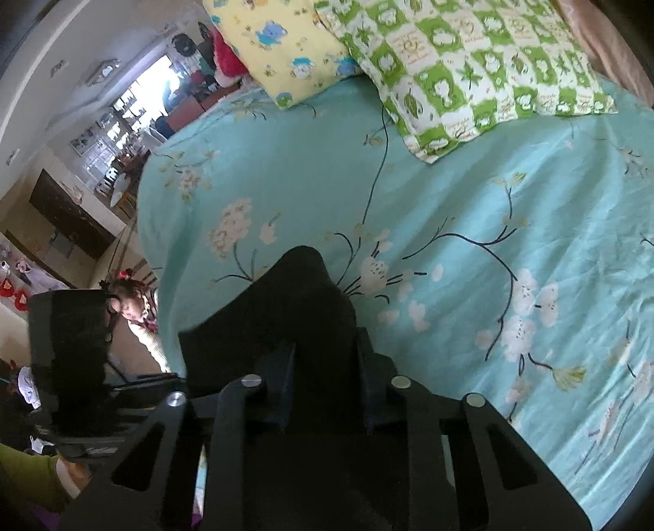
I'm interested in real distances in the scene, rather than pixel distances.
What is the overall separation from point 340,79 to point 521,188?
0.267m

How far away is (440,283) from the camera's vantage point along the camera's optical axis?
0.461 feet

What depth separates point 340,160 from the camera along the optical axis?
23.2cm

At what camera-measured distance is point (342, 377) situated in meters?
0.098

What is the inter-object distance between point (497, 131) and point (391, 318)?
20.9 cm

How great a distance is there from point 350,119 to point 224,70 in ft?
0.689

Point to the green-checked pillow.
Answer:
(482, 69)

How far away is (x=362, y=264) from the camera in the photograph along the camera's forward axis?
0.168 m

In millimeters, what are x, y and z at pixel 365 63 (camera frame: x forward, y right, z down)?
(199, 44, -218)

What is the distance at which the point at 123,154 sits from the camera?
300.8 centimetres

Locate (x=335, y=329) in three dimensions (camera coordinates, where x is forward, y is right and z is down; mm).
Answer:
(104, 5, 26)

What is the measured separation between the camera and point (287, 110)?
0.298m

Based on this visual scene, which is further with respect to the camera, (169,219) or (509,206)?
(169,219)

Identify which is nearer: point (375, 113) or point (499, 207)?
point (499, 207)

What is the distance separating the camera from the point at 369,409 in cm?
6.5

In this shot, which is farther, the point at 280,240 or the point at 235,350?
the point at 280,240

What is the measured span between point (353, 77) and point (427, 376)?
38.6cm

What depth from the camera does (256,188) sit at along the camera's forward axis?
25.6cm
